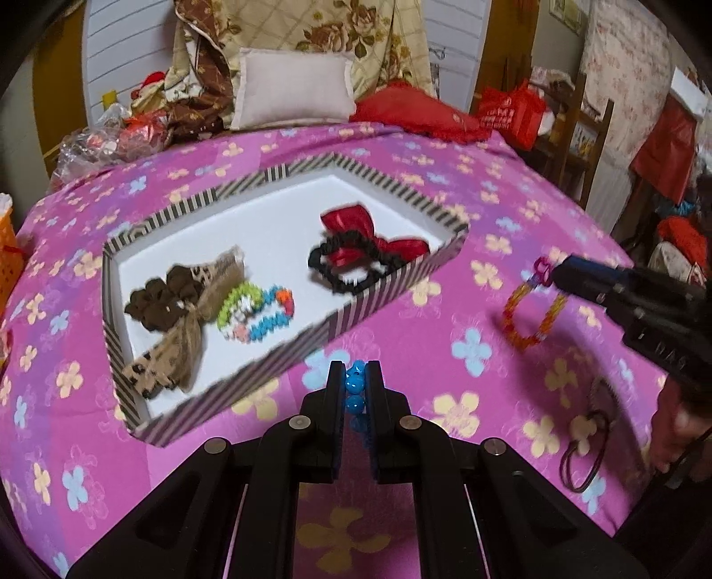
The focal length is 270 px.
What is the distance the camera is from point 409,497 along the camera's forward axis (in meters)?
0.13

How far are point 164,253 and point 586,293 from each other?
0.37m

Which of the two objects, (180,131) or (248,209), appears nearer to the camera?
(248,209)

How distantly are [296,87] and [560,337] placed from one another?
0.93m

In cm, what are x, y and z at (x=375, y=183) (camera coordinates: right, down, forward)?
(2.5, -14.7, 32.6)

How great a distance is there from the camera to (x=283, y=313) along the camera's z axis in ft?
0.66

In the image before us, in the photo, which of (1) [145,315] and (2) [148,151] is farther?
(2) [148,151]

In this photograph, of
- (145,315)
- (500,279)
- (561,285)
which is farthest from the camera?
(500,279)

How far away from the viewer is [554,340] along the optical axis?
0.711 ft

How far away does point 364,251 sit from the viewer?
0.744 feet

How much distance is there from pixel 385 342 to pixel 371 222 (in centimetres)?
12.1

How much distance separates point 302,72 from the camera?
0.67 meters

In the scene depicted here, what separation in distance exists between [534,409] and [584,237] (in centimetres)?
42.4

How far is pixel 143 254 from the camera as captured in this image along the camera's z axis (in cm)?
23.7

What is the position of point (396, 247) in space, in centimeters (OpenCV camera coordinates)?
(3.6, -4.7, 24.5)

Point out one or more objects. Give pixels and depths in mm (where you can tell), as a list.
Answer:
- striped tray [356, 307]: 187 mm
- leopard-print scrunchie [181, 324]: 164 mm
- pink flowered bedspread [467, 370]: 192 mm
- multicoloured bracelet [256, 312]
- blue bead bracelet [356, 392]

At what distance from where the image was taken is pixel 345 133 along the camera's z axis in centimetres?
47.8

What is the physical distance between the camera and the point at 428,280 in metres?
0.25
